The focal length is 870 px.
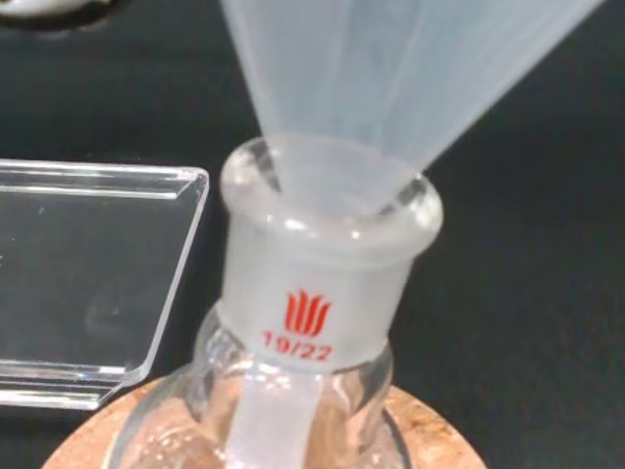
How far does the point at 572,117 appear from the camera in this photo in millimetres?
322

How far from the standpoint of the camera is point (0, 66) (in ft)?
1.190

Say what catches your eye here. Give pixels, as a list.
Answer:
- clear round-bottom flask [305, 331]
- translucent funnel [405, 46]

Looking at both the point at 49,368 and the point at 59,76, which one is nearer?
the point at 49,368

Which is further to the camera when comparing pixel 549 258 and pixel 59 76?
pixel 59 76

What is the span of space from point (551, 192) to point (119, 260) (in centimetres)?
13.6

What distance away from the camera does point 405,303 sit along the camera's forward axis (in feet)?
0.758

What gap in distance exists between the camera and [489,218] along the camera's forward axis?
0.266 metres

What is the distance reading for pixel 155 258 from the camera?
246mm

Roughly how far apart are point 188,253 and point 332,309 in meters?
0.150

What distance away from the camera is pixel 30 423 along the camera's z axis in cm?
19.3

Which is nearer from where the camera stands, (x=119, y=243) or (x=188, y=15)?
(x=119, y=243)

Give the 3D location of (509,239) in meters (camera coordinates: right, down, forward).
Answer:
(0.058, 0.002, 0.257)

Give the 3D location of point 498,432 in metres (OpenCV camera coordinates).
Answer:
(0.041, 0.044, 0.193)

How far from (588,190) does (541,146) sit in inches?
1.21

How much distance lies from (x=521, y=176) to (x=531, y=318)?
0.074 m

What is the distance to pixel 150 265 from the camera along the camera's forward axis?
243 millimetres

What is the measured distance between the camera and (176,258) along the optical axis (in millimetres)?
246
